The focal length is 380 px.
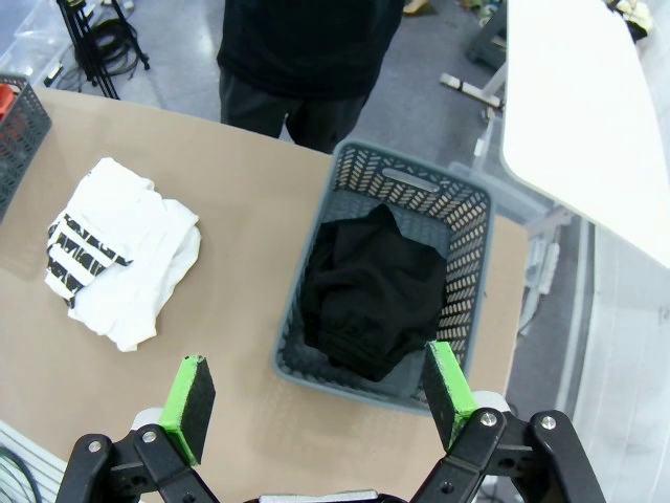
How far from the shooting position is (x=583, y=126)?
2.403 ft

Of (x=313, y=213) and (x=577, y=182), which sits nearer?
(x=313, y=213)

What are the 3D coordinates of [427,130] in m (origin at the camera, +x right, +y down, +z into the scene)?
(0.435, -0.613, 1.681)

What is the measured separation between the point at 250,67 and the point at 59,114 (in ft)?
1.28

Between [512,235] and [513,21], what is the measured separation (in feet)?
2.15

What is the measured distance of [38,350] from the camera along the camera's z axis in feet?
1.47

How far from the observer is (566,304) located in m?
1.57

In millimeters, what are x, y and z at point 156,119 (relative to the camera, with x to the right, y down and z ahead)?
(-304, -241, 570)

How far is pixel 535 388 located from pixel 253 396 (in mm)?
1420

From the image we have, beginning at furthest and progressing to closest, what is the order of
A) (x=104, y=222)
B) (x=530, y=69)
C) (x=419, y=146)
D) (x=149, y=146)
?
1. (x=419, y=146)
2. (x=530, y=69)
3. (x=149, y=146)
4. (x=104, y=222)

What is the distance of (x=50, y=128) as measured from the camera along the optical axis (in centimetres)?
53.8

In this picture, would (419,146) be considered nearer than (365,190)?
No

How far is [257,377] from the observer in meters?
0.49

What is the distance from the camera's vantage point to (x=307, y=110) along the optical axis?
83.8 cm

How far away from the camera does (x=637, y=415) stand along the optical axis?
1041mm

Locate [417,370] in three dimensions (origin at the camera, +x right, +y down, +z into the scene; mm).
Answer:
(118, 157, 525)

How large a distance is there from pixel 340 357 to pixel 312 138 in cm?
67.1

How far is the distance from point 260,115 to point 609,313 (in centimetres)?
164.7

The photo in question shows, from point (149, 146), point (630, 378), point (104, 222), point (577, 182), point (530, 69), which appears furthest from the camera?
point (630, 378)

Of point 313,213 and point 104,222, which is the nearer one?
point 104,222

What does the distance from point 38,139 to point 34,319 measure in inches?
12.78

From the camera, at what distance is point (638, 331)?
119.8 cm

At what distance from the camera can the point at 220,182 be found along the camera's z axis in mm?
557
